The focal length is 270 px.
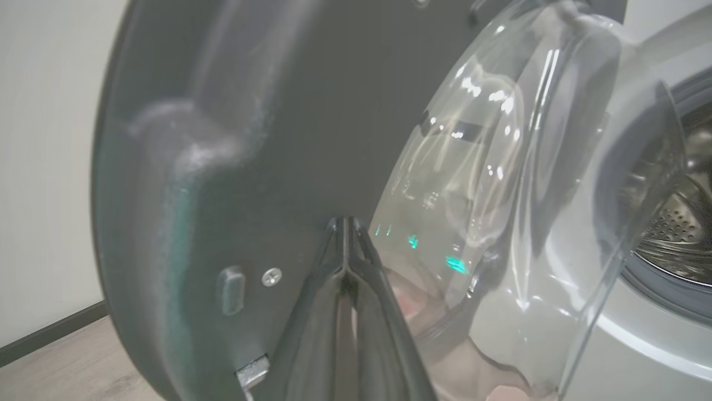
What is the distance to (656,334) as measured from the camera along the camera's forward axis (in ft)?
1.21

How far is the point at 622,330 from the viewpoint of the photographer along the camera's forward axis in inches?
15.34

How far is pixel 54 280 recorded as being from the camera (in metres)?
0.55

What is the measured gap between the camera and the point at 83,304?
0.60 meters

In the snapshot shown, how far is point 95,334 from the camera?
598 mm

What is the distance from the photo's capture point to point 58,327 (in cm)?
56.7

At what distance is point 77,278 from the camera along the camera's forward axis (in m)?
0.58

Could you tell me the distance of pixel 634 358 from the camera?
37.6 cm

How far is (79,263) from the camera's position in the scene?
1.865 feet
